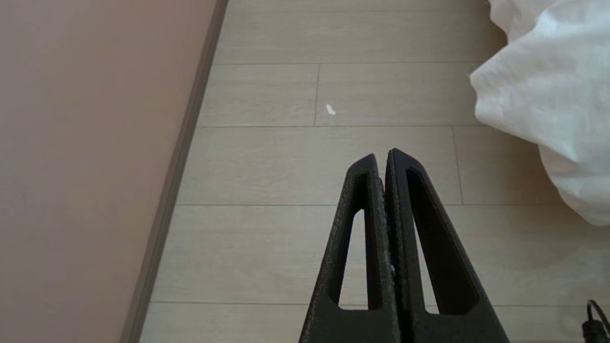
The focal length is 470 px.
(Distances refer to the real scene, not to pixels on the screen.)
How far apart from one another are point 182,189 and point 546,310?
0.697 m

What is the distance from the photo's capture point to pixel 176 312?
808mm

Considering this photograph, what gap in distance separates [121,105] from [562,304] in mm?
777

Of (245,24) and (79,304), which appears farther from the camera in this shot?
(245,24)

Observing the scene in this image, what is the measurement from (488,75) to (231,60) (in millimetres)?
715

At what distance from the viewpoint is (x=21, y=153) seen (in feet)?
1.803

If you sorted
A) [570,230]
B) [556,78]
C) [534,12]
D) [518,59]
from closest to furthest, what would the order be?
[556,78] → [518,59] → [534,12] → [570,230]

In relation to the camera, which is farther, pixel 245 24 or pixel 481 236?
pixel 245 24

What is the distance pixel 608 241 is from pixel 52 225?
2.848 feet

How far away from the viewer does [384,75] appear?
1088 millimetres

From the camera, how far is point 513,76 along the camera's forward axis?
550mm

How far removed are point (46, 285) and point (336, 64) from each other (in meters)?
0.770

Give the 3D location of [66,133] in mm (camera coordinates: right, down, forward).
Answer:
(-304, -49, 628)

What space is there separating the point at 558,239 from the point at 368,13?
0.741 metres

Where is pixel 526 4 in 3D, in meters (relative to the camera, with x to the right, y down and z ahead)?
(0.294, -0.222, 0.606)

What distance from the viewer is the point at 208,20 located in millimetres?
1138

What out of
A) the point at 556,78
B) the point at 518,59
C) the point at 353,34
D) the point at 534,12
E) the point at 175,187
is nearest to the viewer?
the point at 556,78

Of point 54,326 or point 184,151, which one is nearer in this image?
point 54,326

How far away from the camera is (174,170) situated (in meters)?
0.933

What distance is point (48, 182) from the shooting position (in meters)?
0.591

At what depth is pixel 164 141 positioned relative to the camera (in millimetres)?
904

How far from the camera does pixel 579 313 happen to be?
2.354 ft

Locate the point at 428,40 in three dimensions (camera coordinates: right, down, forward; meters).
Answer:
(0.305, -0.322, 1.142)
